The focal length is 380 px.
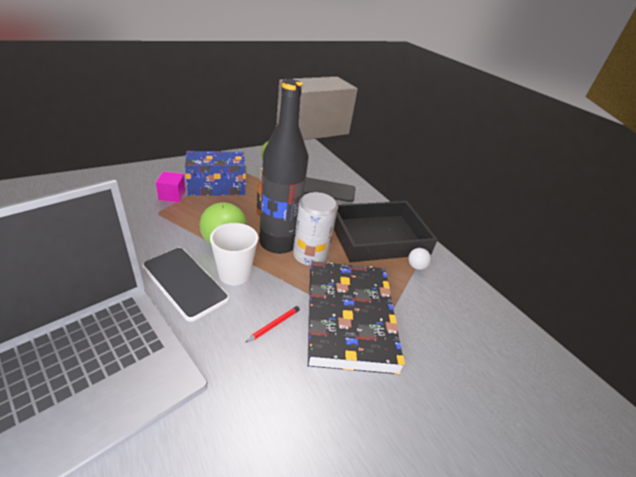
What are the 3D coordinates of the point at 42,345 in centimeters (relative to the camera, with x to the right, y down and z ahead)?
(-36.3, 14.1, 48.8)

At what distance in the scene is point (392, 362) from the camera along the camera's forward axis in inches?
20.78

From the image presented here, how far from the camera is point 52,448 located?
39.9 cm

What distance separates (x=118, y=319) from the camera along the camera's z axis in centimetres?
53.4

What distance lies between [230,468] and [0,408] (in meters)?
0.272

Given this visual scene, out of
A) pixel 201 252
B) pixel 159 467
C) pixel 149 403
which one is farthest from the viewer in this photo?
pixel 201 252

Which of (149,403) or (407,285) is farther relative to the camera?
(407,285)

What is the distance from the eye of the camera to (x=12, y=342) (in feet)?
1.585

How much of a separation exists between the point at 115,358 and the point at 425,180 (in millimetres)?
2250

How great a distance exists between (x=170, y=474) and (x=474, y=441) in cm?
36.6

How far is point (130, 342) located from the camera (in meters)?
0.509

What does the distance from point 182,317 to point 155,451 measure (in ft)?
0.627

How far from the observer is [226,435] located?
445mm

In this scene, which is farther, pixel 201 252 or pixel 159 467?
pixel 201 252

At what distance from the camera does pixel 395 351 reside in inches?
21.36

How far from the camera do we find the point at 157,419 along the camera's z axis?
0.442 metres

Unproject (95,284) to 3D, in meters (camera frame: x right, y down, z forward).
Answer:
(-0.314, 0.065, 0.525)

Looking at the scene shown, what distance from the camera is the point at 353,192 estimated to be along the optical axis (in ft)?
2.957

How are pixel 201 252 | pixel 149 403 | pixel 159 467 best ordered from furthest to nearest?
pixel 201 252 → pixel 149 403 → pixel 159 467

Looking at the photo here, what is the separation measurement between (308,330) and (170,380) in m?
0.204

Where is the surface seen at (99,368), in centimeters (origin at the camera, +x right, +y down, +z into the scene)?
(-27.9, 16.6, 47.5)

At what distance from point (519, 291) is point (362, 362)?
148.3cm

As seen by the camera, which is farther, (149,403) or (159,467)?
(149,403)
